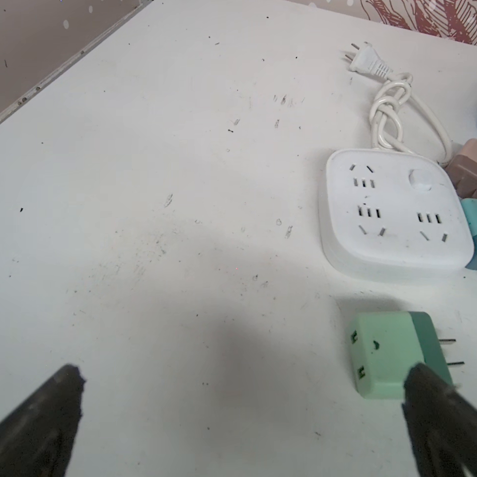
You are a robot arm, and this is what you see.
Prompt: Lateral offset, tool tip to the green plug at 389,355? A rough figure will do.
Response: Right: 8 centimeters.

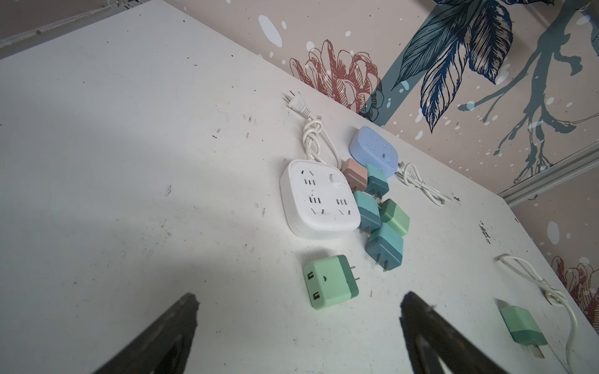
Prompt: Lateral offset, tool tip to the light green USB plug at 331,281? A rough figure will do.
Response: Right: 3 centimeters.

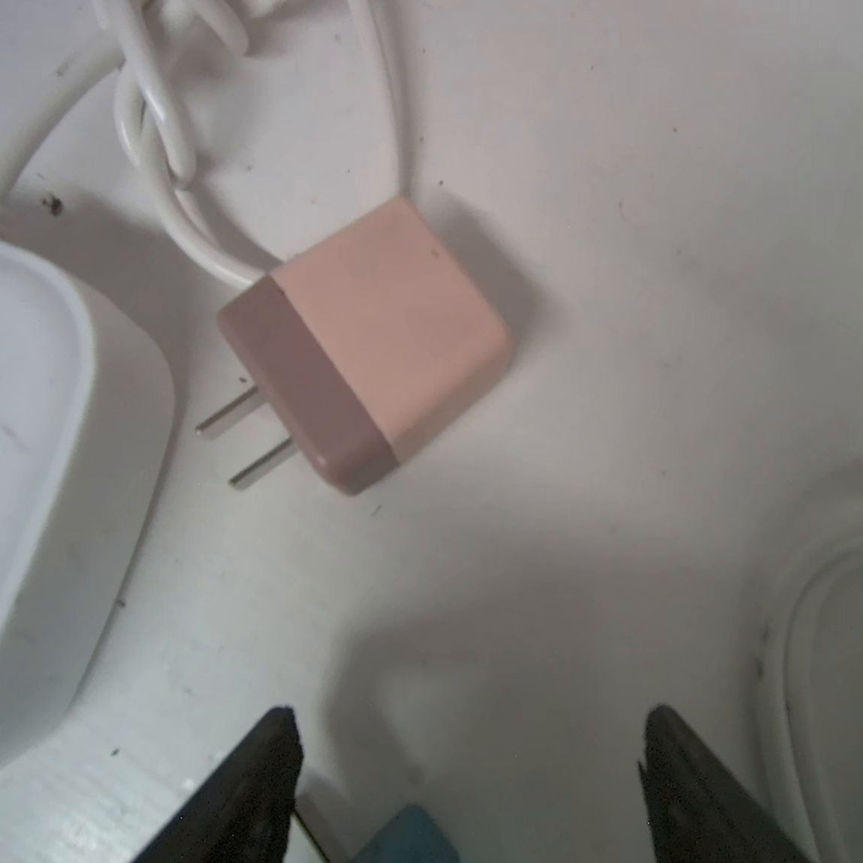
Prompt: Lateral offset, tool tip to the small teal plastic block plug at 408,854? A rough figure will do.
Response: Left: 1 centimeter.

